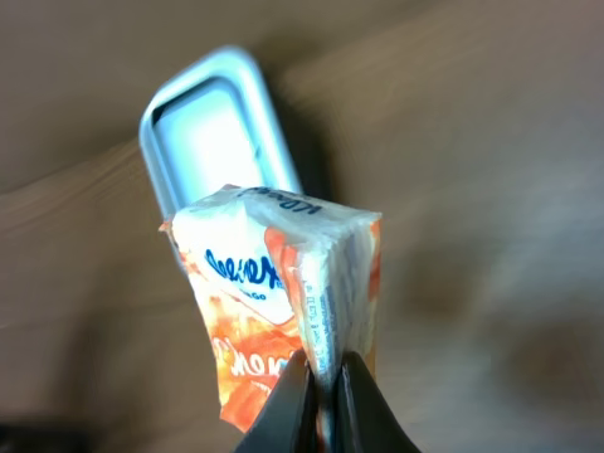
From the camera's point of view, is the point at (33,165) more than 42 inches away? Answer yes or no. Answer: No
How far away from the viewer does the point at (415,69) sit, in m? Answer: 0.255 metres from the camera.
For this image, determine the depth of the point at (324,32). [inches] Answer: Maybe 10.9 inches.
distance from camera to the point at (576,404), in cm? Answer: It's 18.2 centimetres away.
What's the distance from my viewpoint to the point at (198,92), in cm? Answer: 22.4 centimetres, roughly.
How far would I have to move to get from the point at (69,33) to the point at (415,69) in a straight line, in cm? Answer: Close to 22.4 centimetres.
